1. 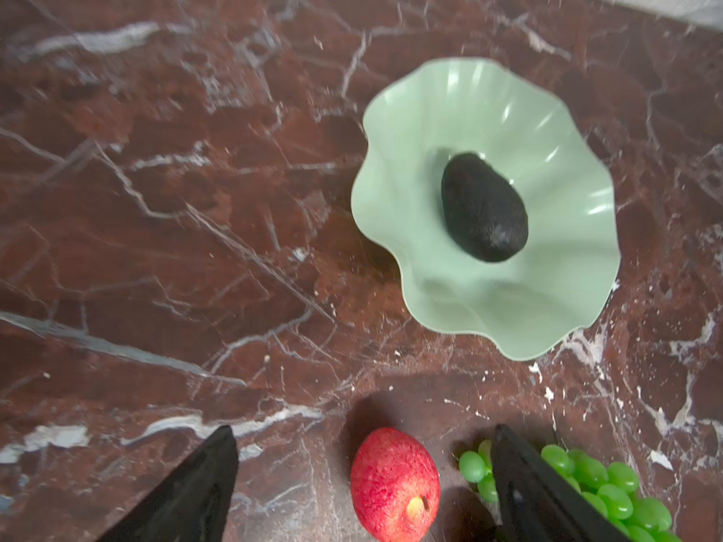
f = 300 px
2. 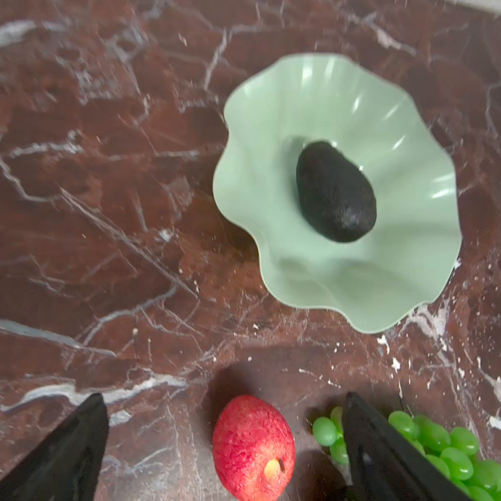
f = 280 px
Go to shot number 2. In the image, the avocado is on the right.
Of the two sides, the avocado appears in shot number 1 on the right.
